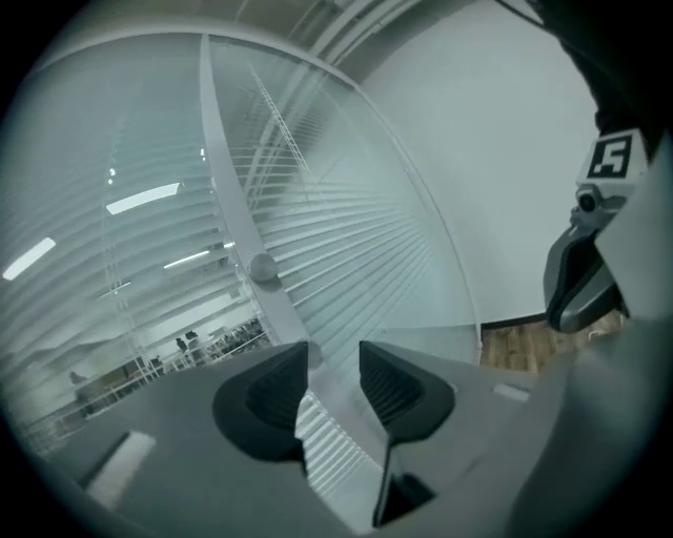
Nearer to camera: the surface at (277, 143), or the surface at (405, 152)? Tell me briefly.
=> That's the surface at (277, 143).
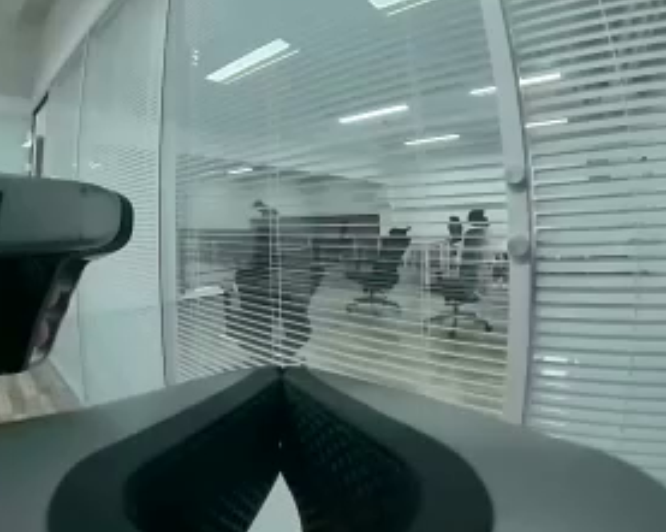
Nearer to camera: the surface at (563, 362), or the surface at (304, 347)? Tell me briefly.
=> That's the surface at (563, 362).
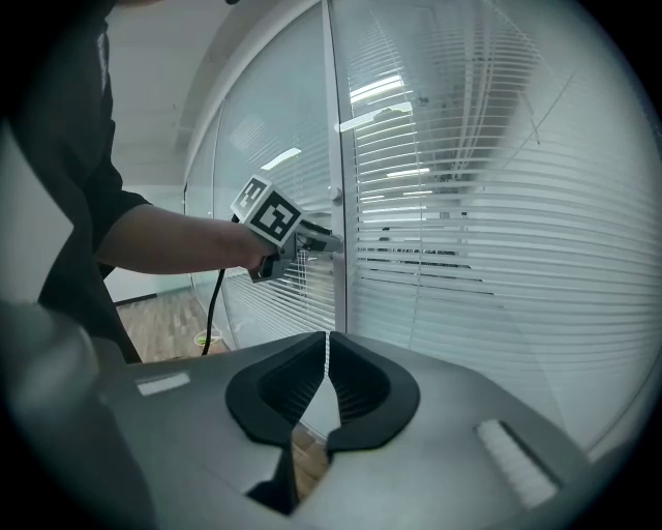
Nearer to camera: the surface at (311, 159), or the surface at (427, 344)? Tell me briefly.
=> That's the surface at (427, 344).
